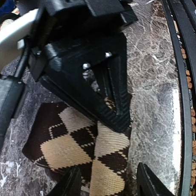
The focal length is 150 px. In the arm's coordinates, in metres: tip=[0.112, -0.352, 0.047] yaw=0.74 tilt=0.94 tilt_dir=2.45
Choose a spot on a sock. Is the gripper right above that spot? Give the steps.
Sock: at (70, 144)
Spot straight below the gripper: (111, 170)
Gap right in the picture ≈ -0.037 m
Gap up in the picture ≈ 0.022 m
Picture right, in the arm's axes = (cos(yaw), sin(yaw)) = (cos(0.74), sin(0.74)) = (0.738, 0.674)
Picture up, in the arm's axes = (-sin(yaw), cos(yaw)) = (-0.674, 0.738)
Move = gap right * picture right + gap up * picture up = -0.037 * (0.738, 0.674) + 0.022 * (-0.674, 0.738) = (-0.042, -0.009) m
Goal = tip + move = (0.112, -0.352) + (-0.042, -0.009) = (0.070, -0.361) m
Length of the move = sqrt((-0.042)^2 + (-0.009)^2) = 0.043 m
Lined up (within 0.02 m)? 0.043 >= 0.02, so no
